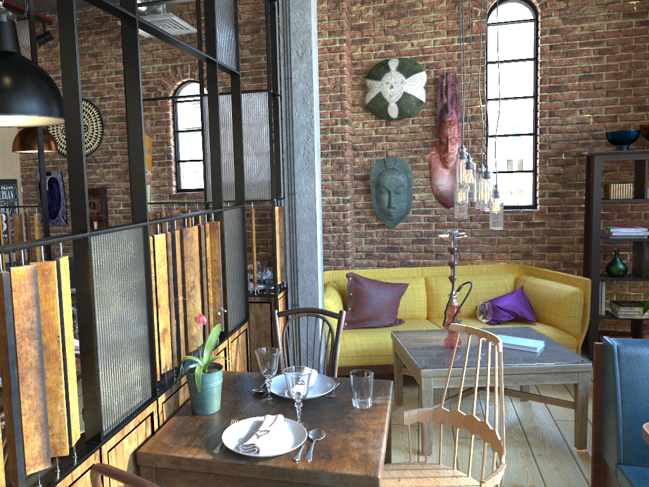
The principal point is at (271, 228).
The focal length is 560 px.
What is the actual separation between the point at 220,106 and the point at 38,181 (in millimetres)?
3194

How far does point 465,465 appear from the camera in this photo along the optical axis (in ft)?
9.74

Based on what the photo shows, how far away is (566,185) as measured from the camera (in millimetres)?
4589

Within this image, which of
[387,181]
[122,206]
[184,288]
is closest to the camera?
[184,288]

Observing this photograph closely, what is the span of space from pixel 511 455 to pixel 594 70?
3.14 meters

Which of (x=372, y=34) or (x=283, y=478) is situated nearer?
(x=283, y=478)

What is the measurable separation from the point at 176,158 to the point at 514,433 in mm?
3791

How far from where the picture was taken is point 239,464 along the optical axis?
1651 millimetres

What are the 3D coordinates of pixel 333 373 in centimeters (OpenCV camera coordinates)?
(30, 68, 264)

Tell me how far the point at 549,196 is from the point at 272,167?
260cm

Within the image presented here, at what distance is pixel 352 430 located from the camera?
1826mm

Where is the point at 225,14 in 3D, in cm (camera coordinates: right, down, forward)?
(-22, -102, 266)

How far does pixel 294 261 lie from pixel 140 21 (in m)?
2.14

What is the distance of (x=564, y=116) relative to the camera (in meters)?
4.54

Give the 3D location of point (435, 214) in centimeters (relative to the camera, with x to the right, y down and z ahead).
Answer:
(143, -13, 489)

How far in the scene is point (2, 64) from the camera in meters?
2.40

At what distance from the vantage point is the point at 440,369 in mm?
3022

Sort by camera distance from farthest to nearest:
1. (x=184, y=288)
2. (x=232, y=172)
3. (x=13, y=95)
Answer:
(x=232, y=172) > (x=13, y=95) > (x=184, y=288)

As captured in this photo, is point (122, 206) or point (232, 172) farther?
point (122, 206)

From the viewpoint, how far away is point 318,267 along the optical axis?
3652 mm

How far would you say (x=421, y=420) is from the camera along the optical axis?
217 centimetres

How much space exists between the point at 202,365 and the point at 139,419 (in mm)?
313

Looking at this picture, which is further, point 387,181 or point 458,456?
point 387,181
